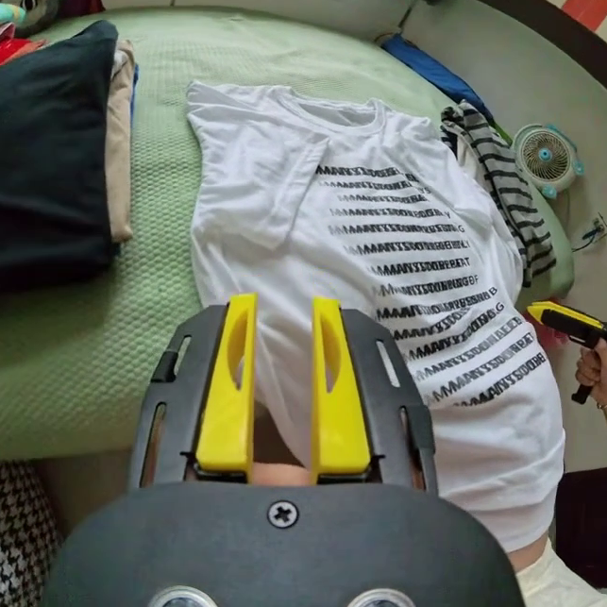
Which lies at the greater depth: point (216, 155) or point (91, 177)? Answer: point (216, 155)
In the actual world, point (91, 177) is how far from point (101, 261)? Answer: 7.2 cm
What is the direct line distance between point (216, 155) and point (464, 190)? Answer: 36.5 cm
